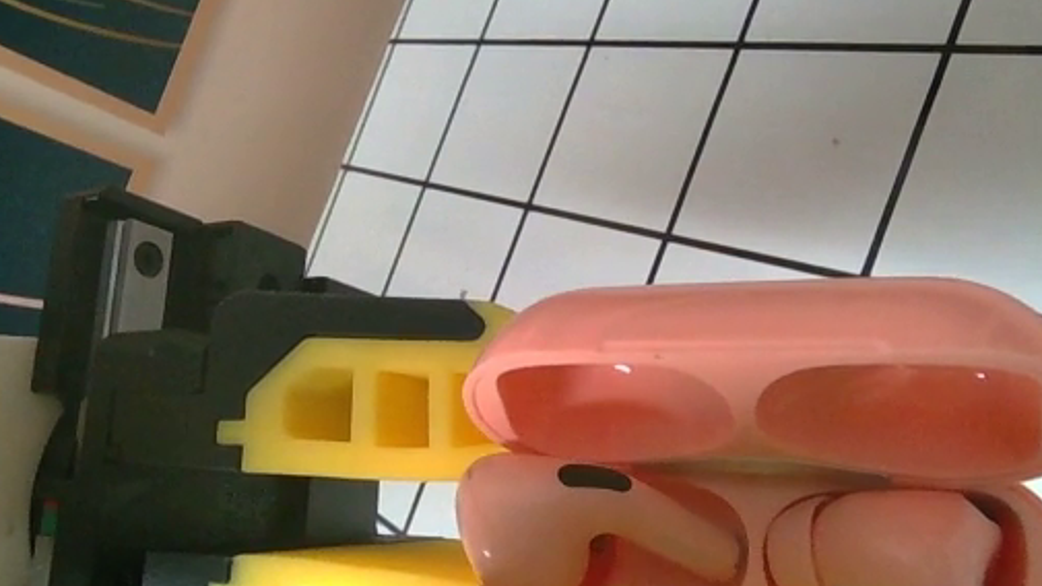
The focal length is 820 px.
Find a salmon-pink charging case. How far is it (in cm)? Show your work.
Position in the image: (931, 384)
Edges: (464, 403), (1029, 491)
Apparent size = sqrt((1029 - 464)^2 + (491 - 403)^2) = 572 px
True size: about 6.0 cm
Depth = focal length * true size / apparent size = 820 * 6.0 / 572 = 8.6 cm
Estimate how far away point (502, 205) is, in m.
0.480
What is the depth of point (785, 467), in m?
0.090
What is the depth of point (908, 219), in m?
0.320
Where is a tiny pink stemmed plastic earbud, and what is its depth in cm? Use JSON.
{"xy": [533, 514], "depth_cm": 8.7}
